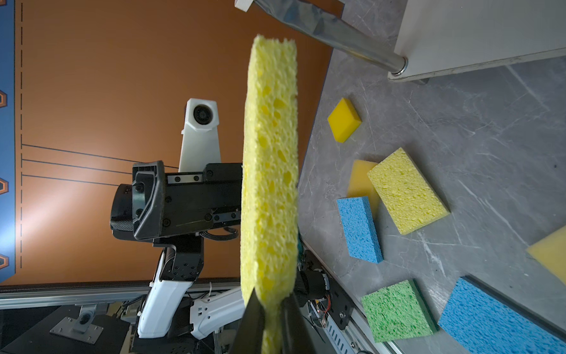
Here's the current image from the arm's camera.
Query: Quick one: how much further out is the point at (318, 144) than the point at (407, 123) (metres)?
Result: 0.253
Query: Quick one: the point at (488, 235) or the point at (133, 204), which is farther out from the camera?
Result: point at (488, 235)
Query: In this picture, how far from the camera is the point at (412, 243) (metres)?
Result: 0.383
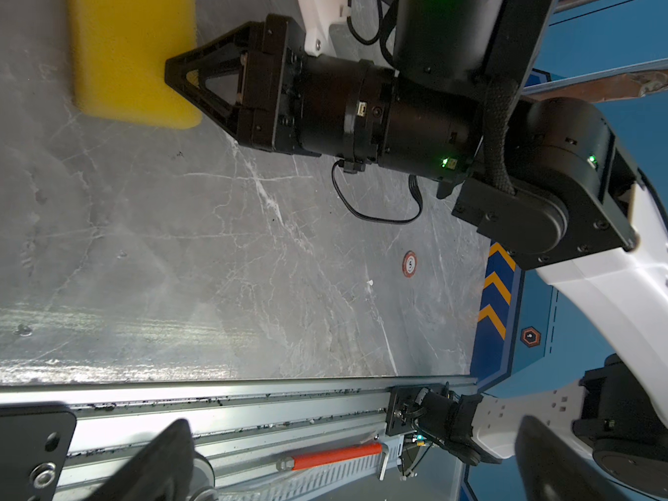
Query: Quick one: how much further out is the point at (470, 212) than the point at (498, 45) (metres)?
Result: 0.041
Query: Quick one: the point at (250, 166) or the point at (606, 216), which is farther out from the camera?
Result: point at (250, 166)
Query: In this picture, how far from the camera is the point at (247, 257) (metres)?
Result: 0.319
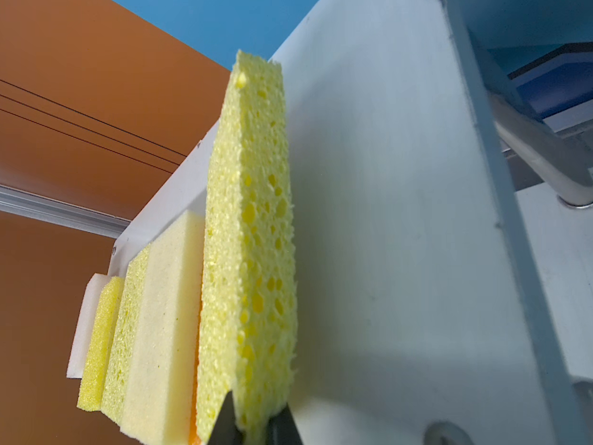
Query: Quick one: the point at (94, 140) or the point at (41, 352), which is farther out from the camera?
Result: point at (41, 352)
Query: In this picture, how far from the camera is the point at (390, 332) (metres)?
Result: 0.092
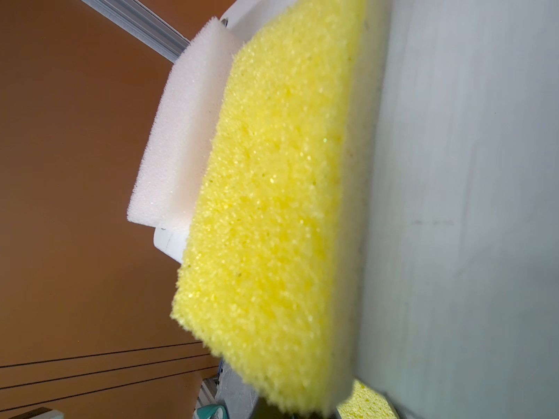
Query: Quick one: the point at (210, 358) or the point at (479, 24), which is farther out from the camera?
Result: point at (210, 358)
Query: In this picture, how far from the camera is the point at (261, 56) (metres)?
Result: 0.096
